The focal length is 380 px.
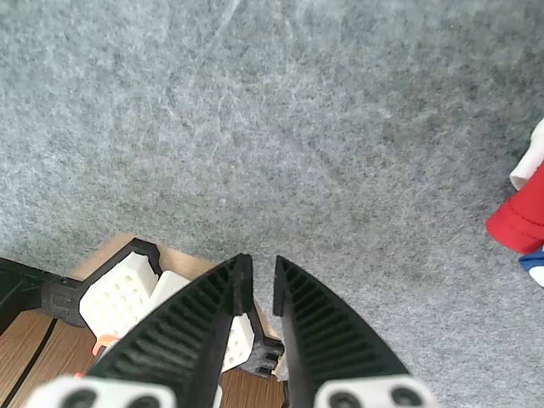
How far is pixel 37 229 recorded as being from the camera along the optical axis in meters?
0.228

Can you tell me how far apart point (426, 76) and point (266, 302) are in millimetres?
156

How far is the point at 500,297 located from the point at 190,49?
211 mm

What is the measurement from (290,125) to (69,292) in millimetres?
188

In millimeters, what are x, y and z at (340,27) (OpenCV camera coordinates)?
(24, -70, 153)

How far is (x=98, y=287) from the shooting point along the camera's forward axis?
0.230m

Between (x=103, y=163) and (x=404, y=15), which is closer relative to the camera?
(x=404, y=15)

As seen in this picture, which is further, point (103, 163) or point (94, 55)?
point (103, 163)

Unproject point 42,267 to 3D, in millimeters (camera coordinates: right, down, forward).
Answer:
(-152, 40, 245)

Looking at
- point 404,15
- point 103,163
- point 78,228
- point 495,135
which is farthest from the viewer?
point 78,228

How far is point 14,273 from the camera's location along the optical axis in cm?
24.6

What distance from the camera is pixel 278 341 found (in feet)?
0.863

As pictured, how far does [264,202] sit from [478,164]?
10.4cm

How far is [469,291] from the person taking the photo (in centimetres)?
22.0

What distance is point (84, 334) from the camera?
277 millimetres

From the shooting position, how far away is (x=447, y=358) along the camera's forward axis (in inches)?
9.96

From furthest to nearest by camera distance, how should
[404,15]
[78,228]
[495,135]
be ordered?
1. [78,228]
2. [495,135]
3. [404,15]

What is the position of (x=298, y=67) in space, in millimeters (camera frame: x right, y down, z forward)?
(8, -58, 163)

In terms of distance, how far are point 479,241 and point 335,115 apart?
103 millimetres

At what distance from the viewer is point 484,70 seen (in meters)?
0.156

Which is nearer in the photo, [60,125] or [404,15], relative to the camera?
[404,15]

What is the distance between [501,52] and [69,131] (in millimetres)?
197

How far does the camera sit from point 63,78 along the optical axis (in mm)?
176
